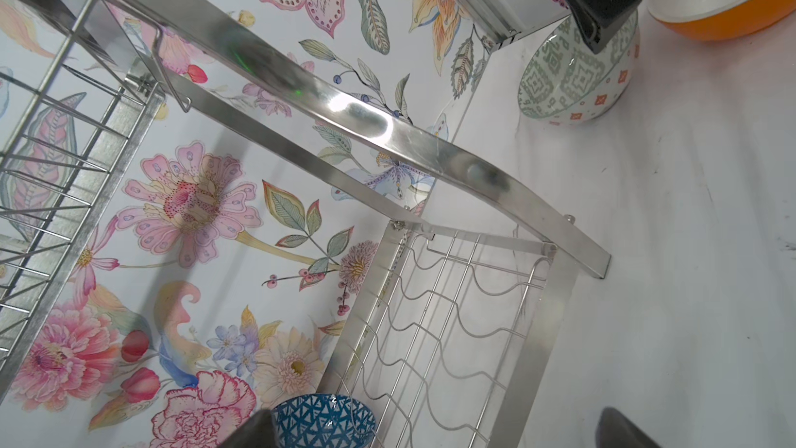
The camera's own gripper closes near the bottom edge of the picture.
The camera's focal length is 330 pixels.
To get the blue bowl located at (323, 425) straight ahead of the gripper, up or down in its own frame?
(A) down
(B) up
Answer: (A) down
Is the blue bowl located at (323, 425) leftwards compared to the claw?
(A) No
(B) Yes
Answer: (B) Yes
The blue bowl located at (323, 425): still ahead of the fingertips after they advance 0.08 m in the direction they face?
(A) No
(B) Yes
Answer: (B) Yes
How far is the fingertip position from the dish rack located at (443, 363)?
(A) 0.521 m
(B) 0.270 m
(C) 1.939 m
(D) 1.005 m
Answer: (B) 0.270 m
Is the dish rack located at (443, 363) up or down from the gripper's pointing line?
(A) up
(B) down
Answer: (B) down
